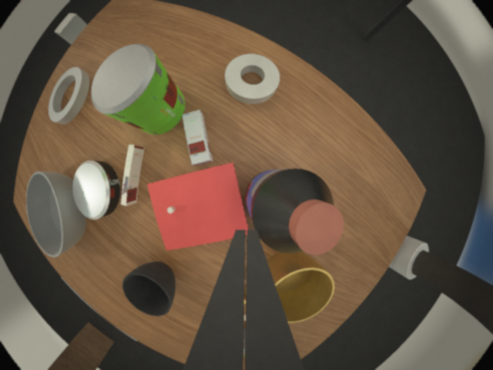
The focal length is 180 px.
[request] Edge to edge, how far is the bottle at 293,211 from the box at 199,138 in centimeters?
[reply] 5.4
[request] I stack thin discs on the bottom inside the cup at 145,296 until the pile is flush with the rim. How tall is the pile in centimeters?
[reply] 5.8
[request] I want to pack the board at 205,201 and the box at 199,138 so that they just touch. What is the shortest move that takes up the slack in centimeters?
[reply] 0.8
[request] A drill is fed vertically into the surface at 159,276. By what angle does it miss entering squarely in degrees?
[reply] 86
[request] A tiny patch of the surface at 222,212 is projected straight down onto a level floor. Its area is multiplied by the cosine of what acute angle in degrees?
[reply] 0
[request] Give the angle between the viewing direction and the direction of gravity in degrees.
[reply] 5
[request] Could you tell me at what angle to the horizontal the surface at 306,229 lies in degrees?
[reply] 0
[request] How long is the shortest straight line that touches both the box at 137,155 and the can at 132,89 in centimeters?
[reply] 2.0
